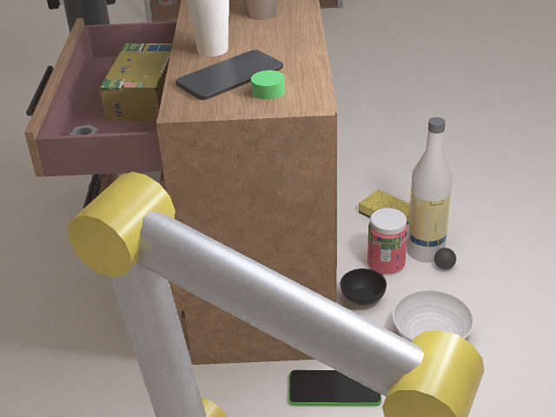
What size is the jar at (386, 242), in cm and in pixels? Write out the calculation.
Actual size ≈ 12.7 cm
Opposite edges: (385, 274), (388, 209)
Size in pixels = sqrt((388 - 385)^2 + (274 - 209)^2) = 65 px
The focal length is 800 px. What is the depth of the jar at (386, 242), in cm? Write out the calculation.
Depth = focal length * actual size / size in pixels = 800 * 12.7 / 65 = 156.3 cm
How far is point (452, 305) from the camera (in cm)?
146.0
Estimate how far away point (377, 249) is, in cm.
154.1
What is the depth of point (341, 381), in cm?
134.8
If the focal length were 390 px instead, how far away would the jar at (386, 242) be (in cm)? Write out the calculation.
Depth = focal length * actual size / size in pixels = 390 * 12.7 / 65 = 76.2 cm
